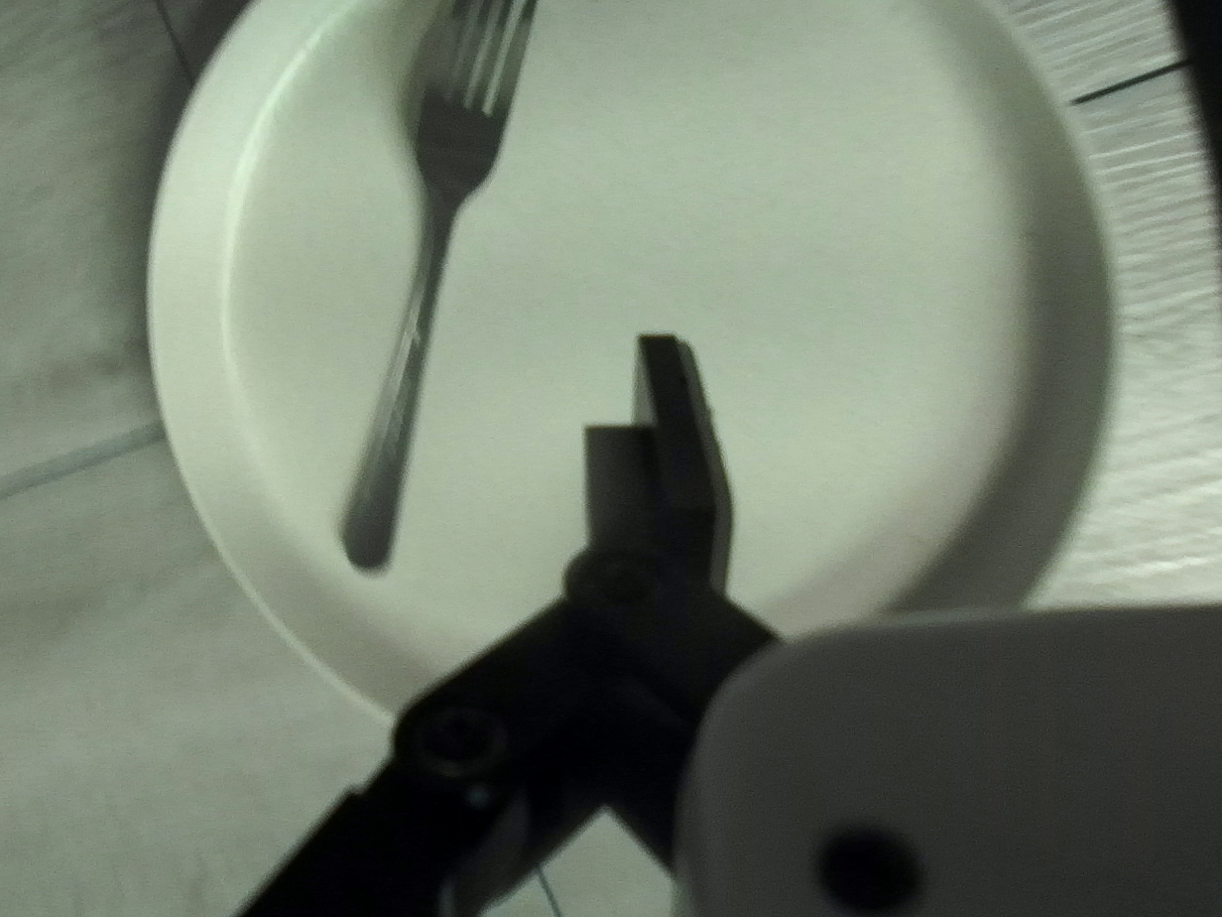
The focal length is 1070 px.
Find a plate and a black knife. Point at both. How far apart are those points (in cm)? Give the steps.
Plate: pixel (814, 164), depth ≈ 27.8 cm
Black knife: pixel (1221, 146), depth ≈ 26.1 cm
Offset in the image plane ≈ 9.6 cm
Depth offset = 27.8 - 26.1 = 1.7 cm
Distance = √(offset in the image plane² + depth offset²) = √(9.6² + 1.7²) = 9.7 cm
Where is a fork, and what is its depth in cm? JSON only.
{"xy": [430, 263], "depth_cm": 30.0}
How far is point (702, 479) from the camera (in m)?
0.118
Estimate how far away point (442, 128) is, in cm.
27.8
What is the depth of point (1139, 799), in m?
0.070
